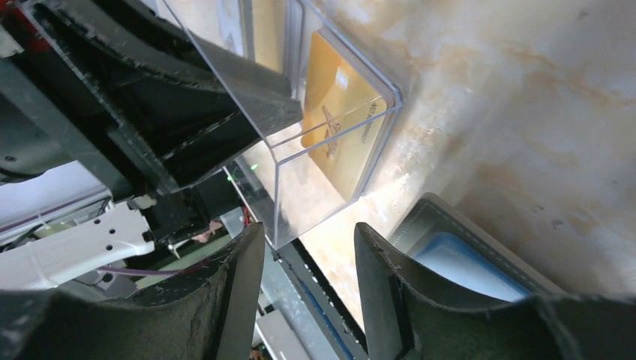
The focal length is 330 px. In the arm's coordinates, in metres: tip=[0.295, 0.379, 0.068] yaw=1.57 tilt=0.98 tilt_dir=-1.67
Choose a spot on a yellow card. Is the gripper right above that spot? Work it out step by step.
Yellow card: at (343, 100)
Spot straight below the gripper: (392, 182)
Offset right in the image ≈ -0.031 m
Offset up in the image ≈ 0.036 m
Image right, in the arm's axes = (cos(yaw), sin(yaw)) = (cos(1.57), sin(1.57)) = (0.001, 1.000)
Image up, in the arm's axes = (-sin(yaw), cos(yaw)) = (-1.000, 0.001)
Move = offset right · image right + offset up · image up = -0.031 · (0.001, 1.000) + 0.036 · (-1.000, 0.001) = (-0.036, -0.031) m
Target = tip + move = (0.295, 0.379) + (-0.036, -0.031) = (0.259, 0.348) m
Length of the move = √((-0.036)² + (-0.031)²) = 0.048 m
Lined up (within 0.02 m)? 0.048 ≥ 0.02, so no
